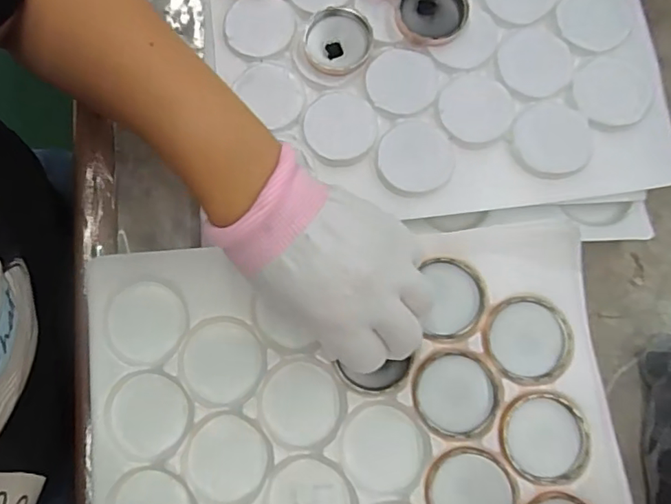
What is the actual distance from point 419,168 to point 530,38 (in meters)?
0.127

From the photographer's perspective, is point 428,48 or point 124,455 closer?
point 124,455

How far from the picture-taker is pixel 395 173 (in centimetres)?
37.2

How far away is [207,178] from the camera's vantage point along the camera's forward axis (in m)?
0.273

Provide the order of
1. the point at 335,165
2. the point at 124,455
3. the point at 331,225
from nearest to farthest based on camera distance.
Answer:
the point at 331,225 → the point at 124,455 → the point at 335,165

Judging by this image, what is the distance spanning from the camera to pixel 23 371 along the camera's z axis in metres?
0.288

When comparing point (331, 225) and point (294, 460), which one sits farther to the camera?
point (294, 460)

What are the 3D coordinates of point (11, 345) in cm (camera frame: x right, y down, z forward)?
(-16.9, 4.9, 26.7)

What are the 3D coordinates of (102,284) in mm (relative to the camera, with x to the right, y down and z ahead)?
(-147, 20, 327)

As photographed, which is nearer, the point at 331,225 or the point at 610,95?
the point at 331,225

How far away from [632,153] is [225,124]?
0.896ft

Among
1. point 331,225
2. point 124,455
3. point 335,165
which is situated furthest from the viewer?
point 335,165

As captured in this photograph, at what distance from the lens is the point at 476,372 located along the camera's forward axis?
34.3 cm

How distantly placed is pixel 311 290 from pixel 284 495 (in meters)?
0.139

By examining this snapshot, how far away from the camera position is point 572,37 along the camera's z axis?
1.298ft

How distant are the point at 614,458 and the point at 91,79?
14.64 inches

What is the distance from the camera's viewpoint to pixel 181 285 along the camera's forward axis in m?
0.334

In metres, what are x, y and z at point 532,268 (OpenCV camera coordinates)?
(0.119, 0.009, 0.349)

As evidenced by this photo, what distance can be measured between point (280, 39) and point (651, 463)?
1.195 feet

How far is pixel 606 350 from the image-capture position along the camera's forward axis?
0.391 m

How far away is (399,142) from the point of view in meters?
0.376

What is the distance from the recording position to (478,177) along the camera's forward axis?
0.376m

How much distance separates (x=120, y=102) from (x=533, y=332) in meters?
0.279
